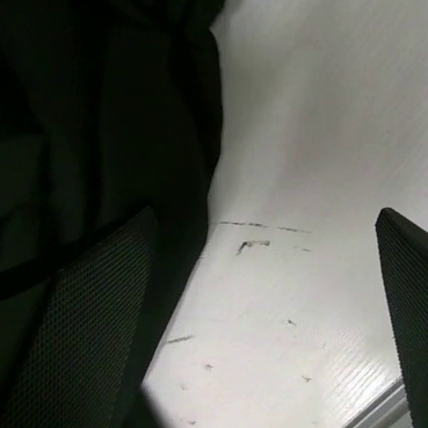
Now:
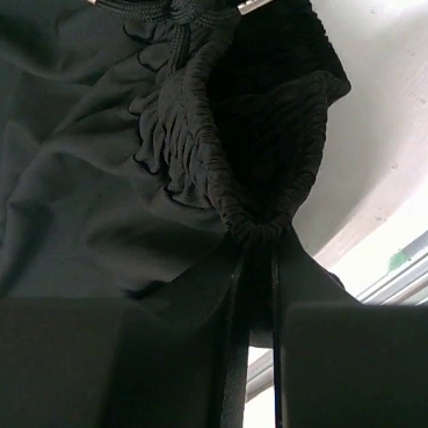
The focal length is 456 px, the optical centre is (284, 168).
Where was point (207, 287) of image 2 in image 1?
on the gripper
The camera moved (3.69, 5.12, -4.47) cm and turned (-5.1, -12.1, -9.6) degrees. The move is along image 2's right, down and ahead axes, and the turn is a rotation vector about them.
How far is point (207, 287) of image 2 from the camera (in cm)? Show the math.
Match in image 1: it moves with the camera, so can't triangulate
Depth by eye ≈ 8.4 cm
